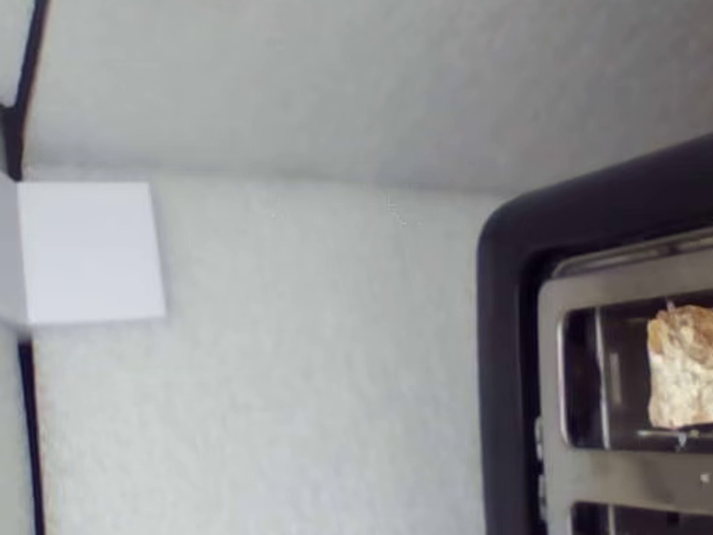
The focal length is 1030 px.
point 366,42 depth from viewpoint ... 510 mm
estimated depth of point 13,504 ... 450 mm
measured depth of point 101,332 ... 522 mm
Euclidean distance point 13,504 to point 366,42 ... 262 mm
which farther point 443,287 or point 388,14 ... point 443,287
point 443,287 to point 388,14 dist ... 170 mm
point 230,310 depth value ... 548 mm
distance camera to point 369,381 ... 548 mm
